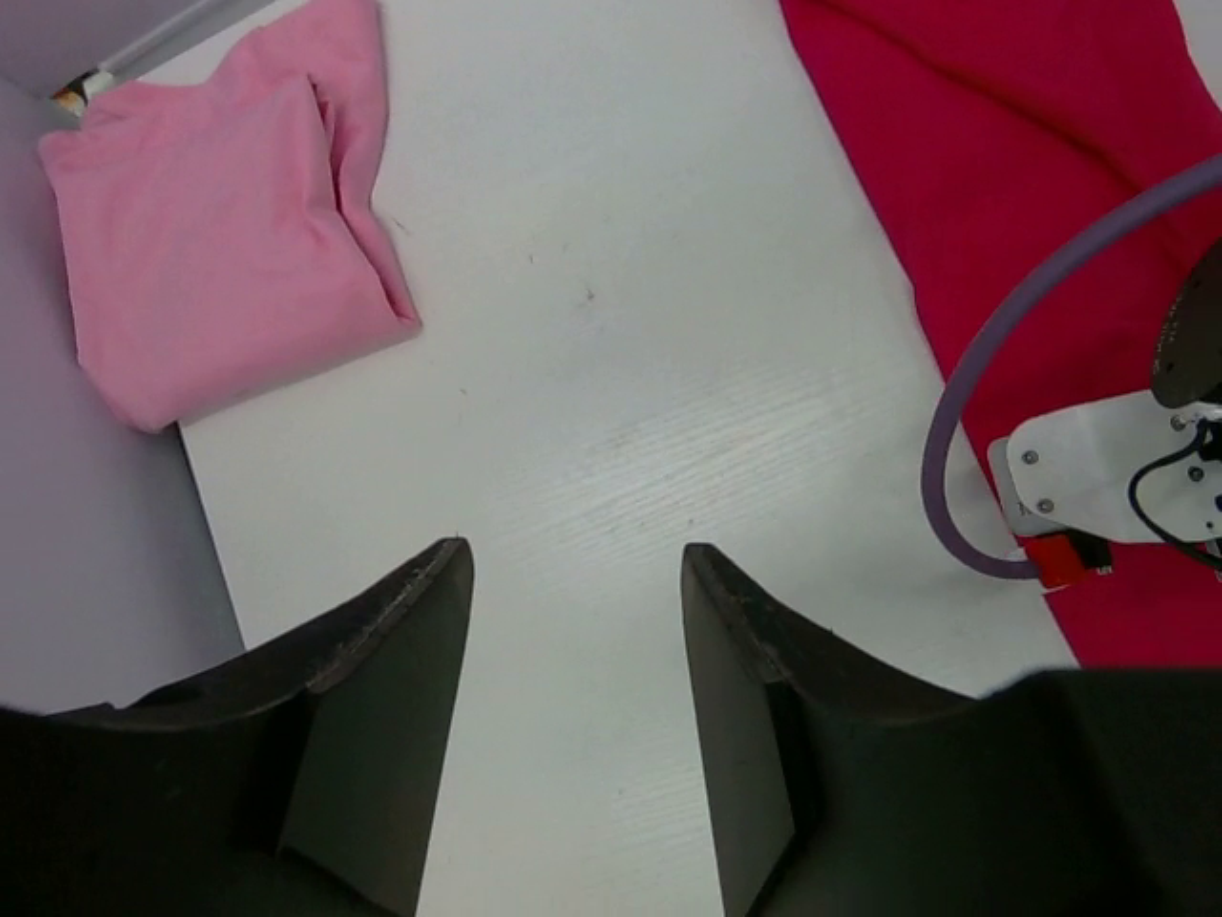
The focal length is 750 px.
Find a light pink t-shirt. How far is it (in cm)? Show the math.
Position in the image: (210, 230)
Edges: (66, 279), (379, 161)
Size in the image = √((379 - 66)² + (279 - 161)²) = 335 px
Real size ≈ 21.9 cm
Depth = focal length × real size / size in the image = 750 × 21.9 / 335 = 49.0 cm
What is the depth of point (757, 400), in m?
0.419
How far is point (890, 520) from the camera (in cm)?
40.0
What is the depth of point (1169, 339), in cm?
21.6
